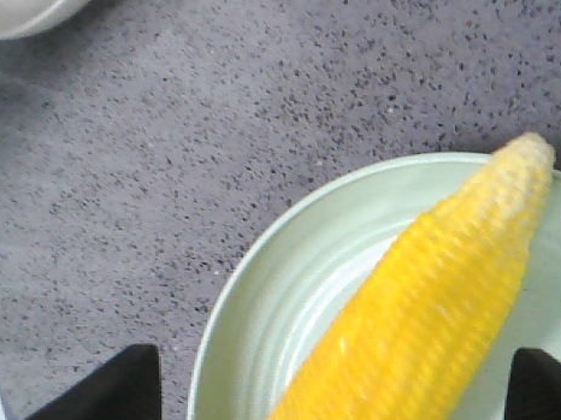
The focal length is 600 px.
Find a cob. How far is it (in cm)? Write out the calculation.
Pixel: (366, 407)
Endpoints: (337, 317), (459, 397)
Span in the image = √((459 - 337)² + (397 - 317)²) = 146 px
Actual span ≈ 4.2 cm
Depth = focal length × actual span / span in the image = 600 × 4.2 / 146 = 17.3 cm
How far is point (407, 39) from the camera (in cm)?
23.3
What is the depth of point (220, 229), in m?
0.26
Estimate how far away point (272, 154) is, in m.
0.26
